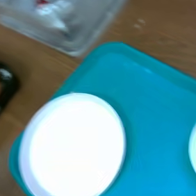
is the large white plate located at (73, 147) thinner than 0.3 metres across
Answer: Yep.
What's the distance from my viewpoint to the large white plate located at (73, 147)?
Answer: It's about 0.374 metres away.
